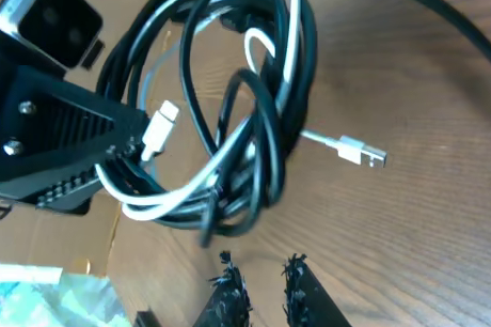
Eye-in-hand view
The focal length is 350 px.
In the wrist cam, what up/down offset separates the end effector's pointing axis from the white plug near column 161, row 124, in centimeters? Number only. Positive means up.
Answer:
2.5
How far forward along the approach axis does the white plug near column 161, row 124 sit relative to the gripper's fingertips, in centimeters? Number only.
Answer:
7.8
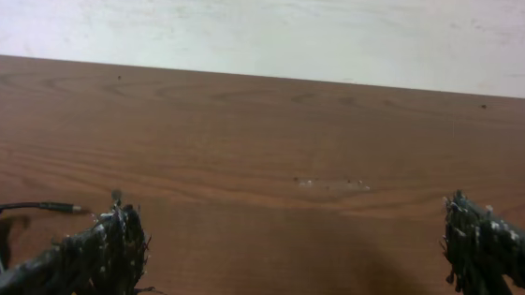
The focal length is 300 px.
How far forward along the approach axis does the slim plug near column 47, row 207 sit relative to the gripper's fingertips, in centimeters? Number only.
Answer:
16.5
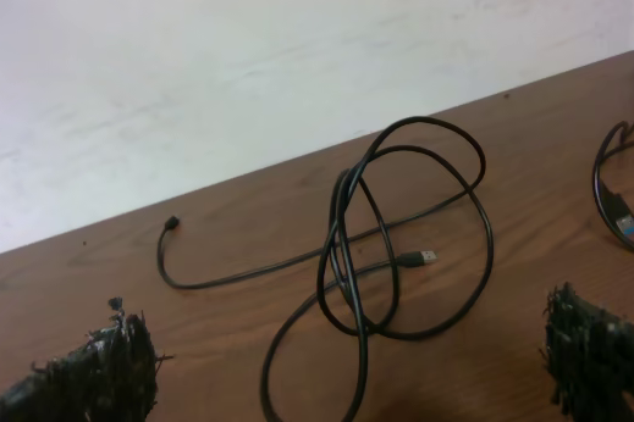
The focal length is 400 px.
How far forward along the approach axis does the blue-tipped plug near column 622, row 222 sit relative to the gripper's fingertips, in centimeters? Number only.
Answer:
21.4
